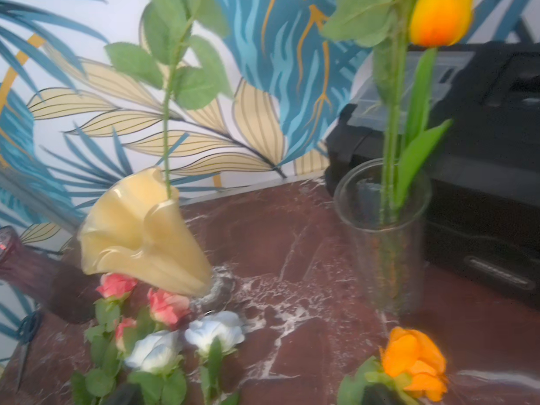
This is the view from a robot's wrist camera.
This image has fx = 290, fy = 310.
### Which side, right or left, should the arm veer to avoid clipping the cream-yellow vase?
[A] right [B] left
A

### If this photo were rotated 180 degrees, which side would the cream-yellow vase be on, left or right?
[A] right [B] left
A

